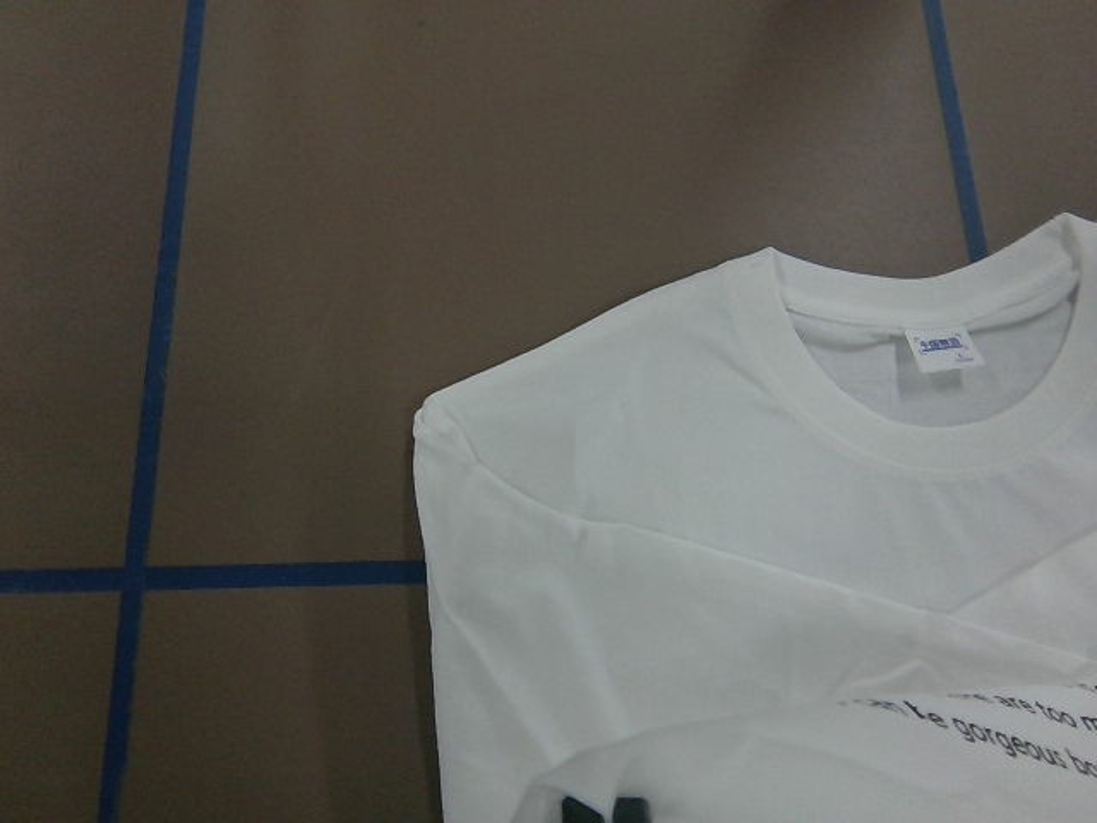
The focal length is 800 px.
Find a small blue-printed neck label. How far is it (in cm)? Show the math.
Location: (943, 350)
Endpoints: (913, 351), (976, 349)
Apparent span = √((976 - 913)² + (351 - 349)²) = 63 px
Actual span ≈ 3.1 cm
Depth = focal length · actual span / apparent span = 800 · 3.1 / 63 = 39.4 cm
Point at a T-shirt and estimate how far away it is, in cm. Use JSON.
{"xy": [791, 484], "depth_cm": 36.2}
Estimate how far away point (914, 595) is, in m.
0.349
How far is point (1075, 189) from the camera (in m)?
0.404
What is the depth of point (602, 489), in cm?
35.9
